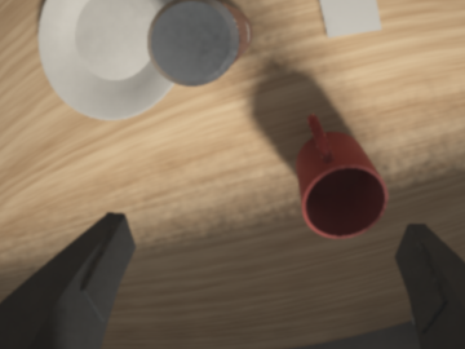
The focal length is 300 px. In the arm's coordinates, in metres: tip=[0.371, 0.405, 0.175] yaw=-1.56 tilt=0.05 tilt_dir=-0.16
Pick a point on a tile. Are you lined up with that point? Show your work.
Tile: at (349, 7)
Spot straight below the gripper: (269, 83)
Offset right in the picture ≈ 0.072 m
Offset up in the picture ≈ 0.083 m
Picture right, in the arm's axes = (cos(yaw), sin(yaw)) = (cos(-1.56), sin(-1.56)) = (0.011, -1.000)
Picture up, in the arm's axes = (-sin(yaw), cos(yaw)) = (1.000, 0.011)
Move = offset right · picture right + offset up · picture up = 0.072 · (0.011, -1.000) + 0.083 · (1.000, 0.011) = (0.084, -0.071) m
Goal = tip + move = (0.371, 0.405) + (0.084, -0.071) = (0.455, 0.334) m
Length of the move = √(0.084² + (-0.071)²) = 0.110 m
Lined up (within 0.02 m)? 0.110 ≥ 0.02, so no
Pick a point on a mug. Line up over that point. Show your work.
Mug: at (340, 190)
Spot straight below the gripper: (269, 83)
Offset right in the picture ≈ 0.086 m
Offset up in the picture ≈ -0.117 m
Picture right, in the arm's axes = (cos(yaw), sin(yaw)) = (cos(-1.56), sin(-1.56)) = (0.011, -1.000)
Picture up, in the arm's axes = (-sin(yaw), cos(yaw)) = (1.000, 0.011)
Move = offset right · picture right + offset up · picture up = 0.086 · (0.011, -1.000) + (-0.117) · (1.000, 0.011) = (-0.116, -0.087) m
Goal = tip + move = (0.371, 0.405) + (-0.116, -0.087) = (0.255, 0.318) m
Length of the move = √((-0.116)² + (-0.087)²) = 0.145 m
Lined up to begin with (within 0.02 m)? 0.145 ≥ 0.02, so no
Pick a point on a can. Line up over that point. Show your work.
Can: at (196, 39)
Spot straight below the gripper: (269, 83)
Offset right in the picture ≈ -0.040 m
Offset up in the picture ≈ 0.051 m
Picture right, in the arm's axes = (cos(yaw), sin(yaw)) = (cos(-1.56), sin(-1.56)) = (0.011, -1.000)
Picture up, in the arm's axes = (-sin(yaw), cos(yaw)) = (1.000, 0.011)
Move = offset right · picture right + offset up · picture up = -0.040 · (0.011, -1.000) + 0.051 · (1.000, 0.011) = (0.051, 0.041) m
Goal = tip + move = (0.371, 0.405) + (0.051, 0.041) = (0.422, 0.446) m
Length of the move = √(0.051² + 0.041²) = 0.065 m
Lined up to begin with (within 0.02 m)? 0.065 ≥ 0.02, so no
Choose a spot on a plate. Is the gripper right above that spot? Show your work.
Plate: at (106, 32)
Spot straight below the gripper: (269, 83)
Offset right in the picture ≈ -0.168 m
Offset up in the picture ≈ 0.062 m
Picture right, in the arm's axes = (cos(yaw), sin(yaw)) = (cos(-1.56), sin(-1.56)) = (0.011, -1.000)
Picture up, in the arm's axes = (-sin(yaw), cos(yaw)) = (1.000, 0.011)
Move = offset right · picture right + offset up · picture up = -0.168 · (0.011, -1.000) + 0.062 · (1.000, 0.011) = (0.060, 0.169) m
Goal = tip + move = (0.371, 0.405) + (0.060, 0.169) = (0.431, 0.574) m
Length of the move = √(0.060² + 0.169²) = 0.179 m
Lined up (within 0.02 m)? 0.179 ≥ 0.02, so no
